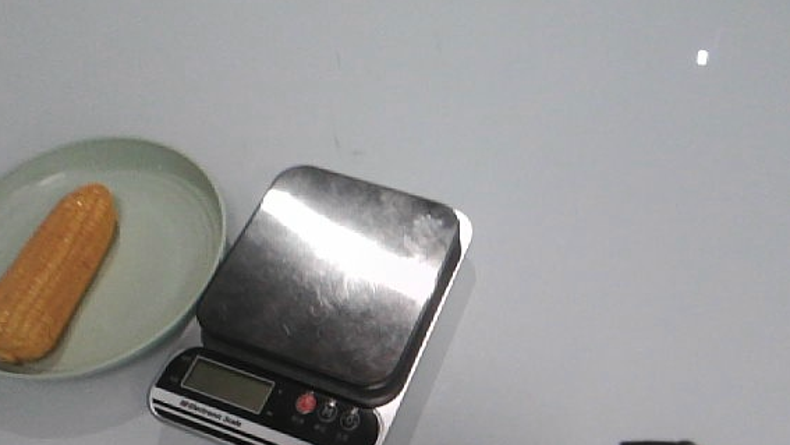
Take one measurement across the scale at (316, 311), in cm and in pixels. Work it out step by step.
True span: about 14.2 cm
Edges: (215, 274), (417, 361)
Span in pixels = sqrt((417 - 215)^2 + (361 - 274)^2) = 220 px
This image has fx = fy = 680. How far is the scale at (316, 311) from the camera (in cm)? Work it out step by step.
Depth = focal length * true span / span in pixels = 680 * 14.2 / 220 = 43.9 cm
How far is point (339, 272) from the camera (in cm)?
43.7
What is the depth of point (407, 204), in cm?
46.3
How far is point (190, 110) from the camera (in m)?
0.57
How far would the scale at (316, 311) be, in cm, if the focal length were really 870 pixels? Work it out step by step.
Depth = focal length * true span / span in pixels = 870 * 14.2 / 220 = 56.2 cm
